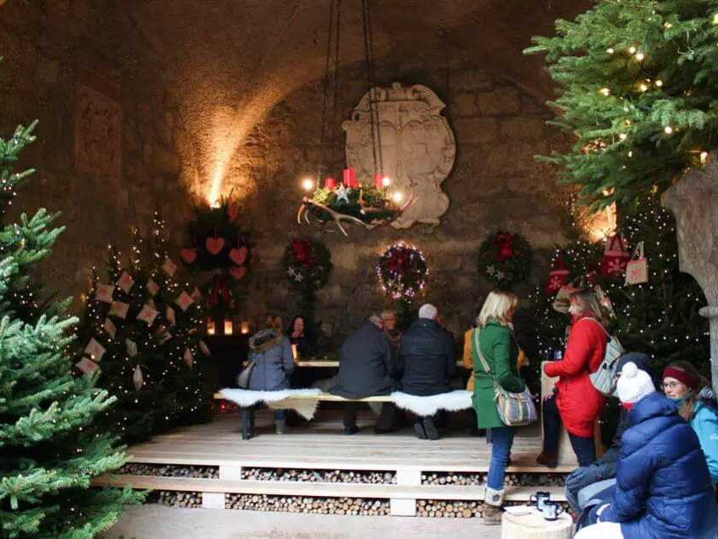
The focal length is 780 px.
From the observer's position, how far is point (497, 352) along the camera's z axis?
4.85 meters

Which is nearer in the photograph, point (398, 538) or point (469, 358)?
point (398, 538)

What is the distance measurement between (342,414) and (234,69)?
387cm

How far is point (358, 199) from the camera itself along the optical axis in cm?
605

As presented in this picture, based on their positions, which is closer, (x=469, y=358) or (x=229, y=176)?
(x=469, y=358)

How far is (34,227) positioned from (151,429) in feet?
11.0

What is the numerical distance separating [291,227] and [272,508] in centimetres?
460

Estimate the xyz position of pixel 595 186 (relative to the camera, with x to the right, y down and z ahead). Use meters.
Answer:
(1.15, -0.40, 3.77)

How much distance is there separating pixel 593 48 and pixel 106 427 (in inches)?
186

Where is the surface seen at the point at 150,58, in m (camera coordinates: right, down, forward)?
(-1.99, -2.02, 7.52)

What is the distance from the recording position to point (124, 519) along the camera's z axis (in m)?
5.19

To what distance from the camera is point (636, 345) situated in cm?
542

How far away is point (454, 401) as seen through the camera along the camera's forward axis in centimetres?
629

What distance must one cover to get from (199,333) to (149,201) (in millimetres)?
1393

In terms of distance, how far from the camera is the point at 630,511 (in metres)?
3.01

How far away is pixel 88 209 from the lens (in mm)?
6577

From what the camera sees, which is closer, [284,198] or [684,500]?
[684,500]

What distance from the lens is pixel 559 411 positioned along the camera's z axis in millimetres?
5119

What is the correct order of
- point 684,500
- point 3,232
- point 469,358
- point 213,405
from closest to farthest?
point 684,500
point 3,232
point 469,358
point 213,405

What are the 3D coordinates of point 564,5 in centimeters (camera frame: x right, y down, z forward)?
(173, -222, 655)

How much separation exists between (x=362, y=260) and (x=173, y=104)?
9.20ft

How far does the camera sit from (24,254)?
3.69m

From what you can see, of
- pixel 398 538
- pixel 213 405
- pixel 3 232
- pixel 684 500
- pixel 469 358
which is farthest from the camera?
pixel 213 405
